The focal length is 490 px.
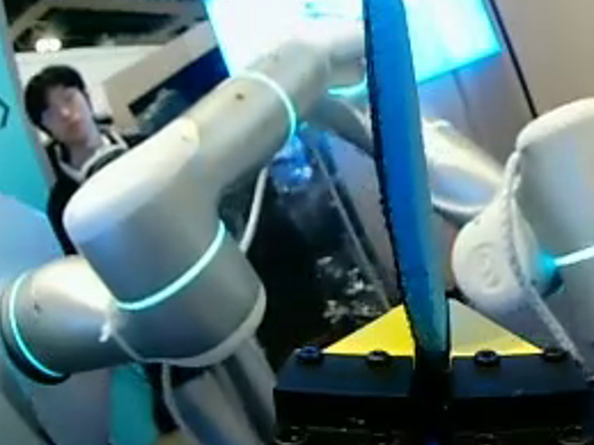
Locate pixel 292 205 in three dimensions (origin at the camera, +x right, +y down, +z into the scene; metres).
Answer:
(-0.023, -0.083, 2.397)

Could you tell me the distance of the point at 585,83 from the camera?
5.748ft

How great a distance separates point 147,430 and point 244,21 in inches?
85.89

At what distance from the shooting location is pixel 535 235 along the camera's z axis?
12.77 inches

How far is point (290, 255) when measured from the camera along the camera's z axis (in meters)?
2.479

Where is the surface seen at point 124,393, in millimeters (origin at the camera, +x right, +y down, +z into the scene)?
(-996, 962, 2467)

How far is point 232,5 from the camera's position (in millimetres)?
1773

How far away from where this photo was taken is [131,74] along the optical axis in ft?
8.649

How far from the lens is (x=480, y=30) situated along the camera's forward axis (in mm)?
1647

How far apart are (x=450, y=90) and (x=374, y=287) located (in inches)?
41.17

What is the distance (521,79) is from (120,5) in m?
5.502

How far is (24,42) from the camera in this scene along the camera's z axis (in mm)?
5292

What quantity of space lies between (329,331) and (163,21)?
5040 millimetres

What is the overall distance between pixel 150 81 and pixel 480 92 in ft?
5.866

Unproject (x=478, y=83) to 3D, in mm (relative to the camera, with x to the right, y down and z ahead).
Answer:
(719, -553, 1778)

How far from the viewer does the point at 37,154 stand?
242.0 centimetres

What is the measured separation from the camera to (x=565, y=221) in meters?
0.308
